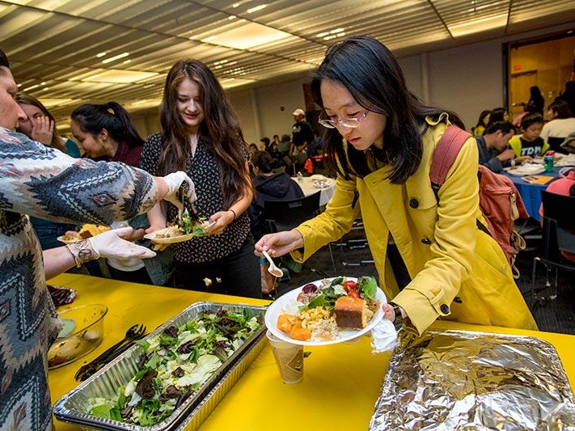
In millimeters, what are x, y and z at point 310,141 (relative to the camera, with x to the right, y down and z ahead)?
(559, -1755, 8994)

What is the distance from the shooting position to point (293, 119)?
13743 millimetres

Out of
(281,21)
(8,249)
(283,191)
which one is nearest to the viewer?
(8,249)

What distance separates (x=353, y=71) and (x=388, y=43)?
8.68 m

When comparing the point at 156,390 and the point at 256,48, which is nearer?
the point at 156,390

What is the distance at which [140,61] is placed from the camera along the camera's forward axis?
295 inches

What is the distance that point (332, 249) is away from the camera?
517 cm

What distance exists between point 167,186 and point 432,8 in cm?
681

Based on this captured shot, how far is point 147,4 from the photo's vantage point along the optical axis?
4.68 meters

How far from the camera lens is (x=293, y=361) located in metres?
1.08

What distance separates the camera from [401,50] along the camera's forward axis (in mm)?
9963

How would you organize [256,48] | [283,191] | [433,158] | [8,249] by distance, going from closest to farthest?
[8,249]
[433,158]
[283,191]
[256,48]

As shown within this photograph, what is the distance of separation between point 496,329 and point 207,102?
161cm

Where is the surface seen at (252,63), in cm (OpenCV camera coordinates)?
(-85, -370, 918)

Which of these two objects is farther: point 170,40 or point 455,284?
point 170,40

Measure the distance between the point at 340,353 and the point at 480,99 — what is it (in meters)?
11.2

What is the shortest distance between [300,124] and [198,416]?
8.49 meters

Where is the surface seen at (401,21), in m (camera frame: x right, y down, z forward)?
(2.08, -3.55, 6.90)

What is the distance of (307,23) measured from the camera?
248 inches

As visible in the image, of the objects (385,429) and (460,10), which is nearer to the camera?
(385,429)

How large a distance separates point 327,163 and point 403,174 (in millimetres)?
388

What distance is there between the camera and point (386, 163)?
1.27m

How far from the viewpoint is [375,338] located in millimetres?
939
